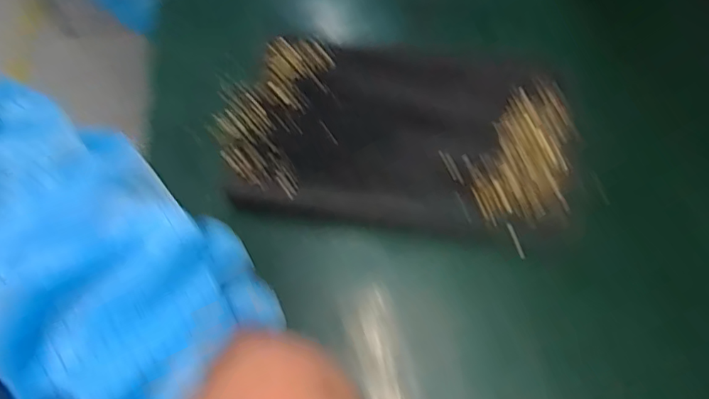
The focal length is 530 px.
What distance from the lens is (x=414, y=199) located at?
0.373 meters

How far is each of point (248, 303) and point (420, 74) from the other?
0.257 metres

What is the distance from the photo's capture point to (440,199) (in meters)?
0.374

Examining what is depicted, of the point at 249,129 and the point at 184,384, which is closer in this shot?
the point at 184,384

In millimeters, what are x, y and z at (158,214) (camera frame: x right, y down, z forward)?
(-80, 6, 217)

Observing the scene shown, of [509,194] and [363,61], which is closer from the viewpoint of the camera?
[509,194]

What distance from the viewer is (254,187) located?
377 millimetres

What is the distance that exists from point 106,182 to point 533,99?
30.0 centimetres

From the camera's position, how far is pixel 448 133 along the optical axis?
388 mm

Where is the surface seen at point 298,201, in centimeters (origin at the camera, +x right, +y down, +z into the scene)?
(-4.0, 0.2, 37.4)

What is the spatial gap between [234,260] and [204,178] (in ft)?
0.520

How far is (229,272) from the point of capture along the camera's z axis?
22.5cm

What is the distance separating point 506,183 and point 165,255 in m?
0.245

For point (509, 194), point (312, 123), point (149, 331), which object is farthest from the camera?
point (312, 123)

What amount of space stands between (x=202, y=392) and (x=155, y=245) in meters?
0.058

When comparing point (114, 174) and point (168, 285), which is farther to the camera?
point (114, 174)

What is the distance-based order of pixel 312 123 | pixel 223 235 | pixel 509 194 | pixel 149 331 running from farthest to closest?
pixel 312 123
pixel 509 194
pixel 223 235
pixel 149 331

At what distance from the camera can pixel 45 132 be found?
245 mm

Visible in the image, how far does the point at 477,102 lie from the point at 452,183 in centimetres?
6.6

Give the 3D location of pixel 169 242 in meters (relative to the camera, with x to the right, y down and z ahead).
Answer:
(-0.072, 0.017, 0.209)

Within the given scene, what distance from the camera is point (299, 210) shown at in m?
0.376

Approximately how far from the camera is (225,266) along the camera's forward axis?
22.6cm

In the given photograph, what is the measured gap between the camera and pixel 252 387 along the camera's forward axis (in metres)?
0.194
